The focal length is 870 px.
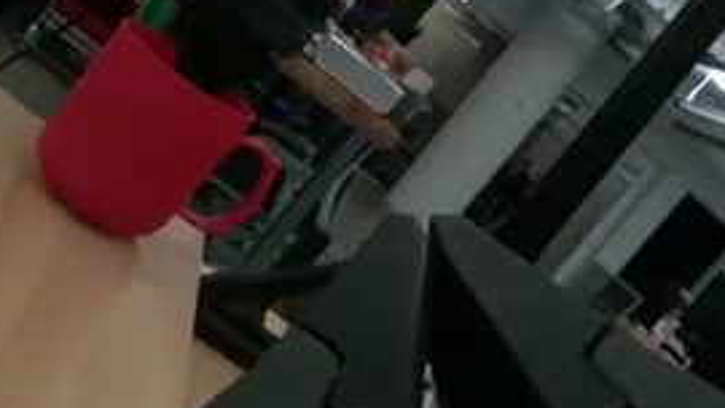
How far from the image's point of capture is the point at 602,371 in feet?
0.221

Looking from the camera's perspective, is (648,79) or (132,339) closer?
(132,339)

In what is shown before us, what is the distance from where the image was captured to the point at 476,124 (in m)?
4.325

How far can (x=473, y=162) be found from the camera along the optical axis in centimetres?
432.9

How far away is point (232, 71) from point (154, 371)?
0.151 meters

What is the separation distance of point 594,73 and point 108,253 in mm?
4191

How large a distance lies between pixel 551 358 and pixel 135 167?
1.261 feet

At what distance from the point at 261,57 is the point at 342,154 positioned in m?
2.079

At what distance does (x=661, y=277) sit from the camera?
4275 mm

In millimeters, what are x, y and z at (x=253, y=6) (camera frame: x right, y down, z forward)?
(-53, -97, 419)

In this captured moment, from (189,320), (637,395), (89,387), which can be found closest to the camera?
(637,395)

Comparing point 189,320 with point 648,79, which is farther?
point 648,79

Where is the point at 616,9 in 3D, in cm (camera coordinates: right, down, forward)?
(128.2, -98.6, 433.1)

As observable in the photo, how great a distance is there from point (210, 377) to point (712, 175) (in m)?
3.988

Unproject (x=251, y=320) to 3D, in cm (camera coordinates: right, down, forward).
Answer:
(-11.3, 11.6, 89.1)

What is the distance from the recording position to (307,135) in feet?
8.827

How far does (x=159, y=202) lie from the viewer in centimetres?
44.8

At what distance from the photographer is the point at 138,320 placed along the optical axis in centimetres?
41.2

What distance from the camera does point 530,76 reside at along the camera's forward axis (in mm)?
4332

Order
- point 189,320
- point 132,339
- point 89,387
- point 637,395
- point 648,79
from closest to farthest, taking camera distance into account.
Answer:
1. point 637,395
2. point 89,387
3. point 132,339
4. point 189,320
5. point 648,79

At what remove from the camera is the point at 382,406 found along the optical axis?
0.063 m

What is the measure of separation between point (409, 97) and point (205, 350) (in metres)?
1.853
